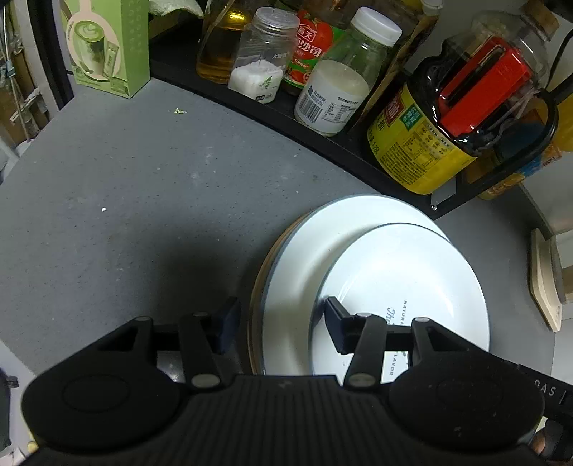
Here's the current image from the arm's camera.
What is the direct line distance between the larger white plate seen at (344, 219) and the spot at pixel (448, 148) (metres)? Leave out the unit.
0.112

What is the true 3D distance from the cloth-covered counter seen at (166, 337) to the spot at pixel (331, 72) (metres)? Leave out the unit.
not visible

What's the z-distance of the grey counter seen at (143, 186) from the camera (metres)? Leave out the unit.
0.190

